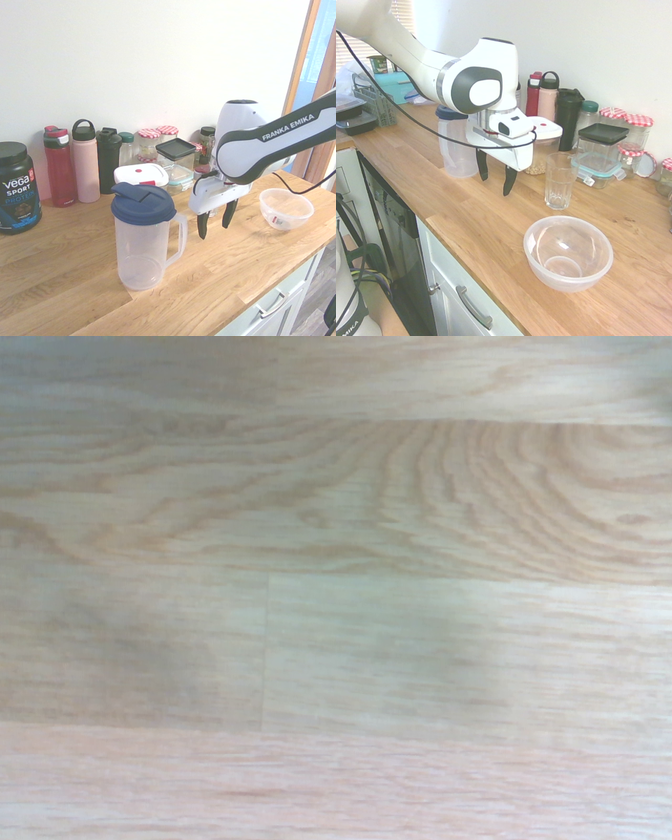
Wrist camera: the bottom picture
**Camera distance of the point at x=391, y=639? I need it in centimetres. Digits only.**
20.5

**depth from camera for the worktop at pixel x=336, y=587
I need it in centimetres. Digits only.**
20.6

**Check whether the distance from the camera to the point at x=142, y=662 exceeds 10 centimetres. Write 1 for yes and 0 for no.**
1

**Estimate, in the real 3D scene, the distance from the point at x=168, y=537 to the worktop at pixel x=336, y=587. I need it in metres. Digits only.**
0.057

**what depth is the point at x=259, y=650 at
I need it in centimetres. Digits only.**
20.6

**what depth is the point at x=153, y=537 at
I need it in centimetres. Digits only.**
20.9

